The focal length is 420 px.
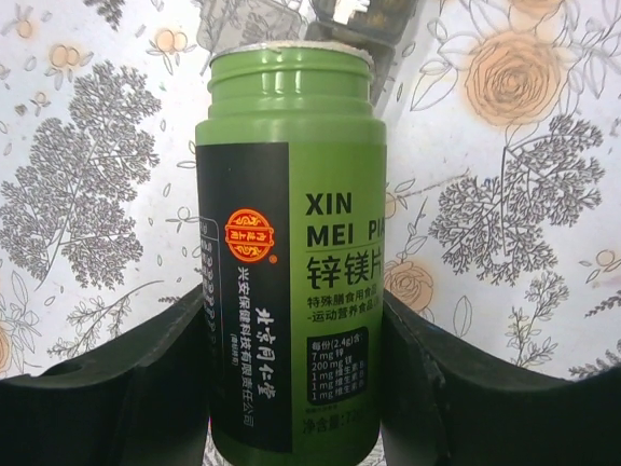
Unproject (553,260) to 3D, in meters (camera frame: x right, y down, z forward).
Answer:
(0.112, 0.013, 0.197)

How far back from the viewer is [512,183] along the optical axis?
0.639 feet

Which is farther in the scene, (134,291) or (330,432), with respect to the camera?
(134,291)

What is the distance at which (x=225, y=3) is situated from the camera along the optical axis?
202mm

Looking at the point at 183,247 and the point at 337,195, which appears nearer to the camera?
the point at 337,195

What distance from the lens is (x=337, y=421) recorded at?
0.100m

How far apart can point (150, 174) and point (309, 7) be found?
11.4 centimetres

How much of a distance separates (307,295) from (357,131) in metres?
0.037

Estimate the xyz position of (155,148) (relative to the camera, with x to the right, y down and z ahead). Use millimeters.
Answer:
(-80, -44, 217)

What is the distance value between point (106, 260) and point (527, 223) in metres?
0.216

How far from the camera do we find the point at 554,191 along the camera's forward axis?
0.193 metres

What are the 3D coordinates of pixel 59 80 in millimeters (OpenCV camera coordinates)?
(-132, -81, 219)

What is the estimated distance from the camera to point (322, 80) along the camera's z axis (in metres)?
0.091

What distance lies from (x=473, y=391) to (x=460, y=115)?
162mm

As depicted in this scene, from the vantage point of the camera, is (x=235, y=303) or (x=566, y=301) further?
(x=566, y=301)

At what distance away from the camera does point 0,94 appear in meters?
0.225

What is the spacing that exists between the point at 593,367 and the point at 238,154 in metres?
0.202

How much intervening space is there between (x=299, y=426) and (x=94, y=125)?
0.194m

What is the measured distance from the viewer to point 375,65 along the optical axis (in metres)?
0.191

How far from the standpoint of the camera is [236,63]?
0.092 m

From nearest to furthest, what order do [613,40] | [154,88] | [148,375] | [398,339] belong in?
[148,375] < [398,339] < [613,40] < [154,88]

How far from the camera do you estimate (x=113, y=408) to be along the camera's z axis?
62mm

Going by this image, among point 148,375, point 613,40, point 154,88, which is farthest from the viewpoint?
point 154,88
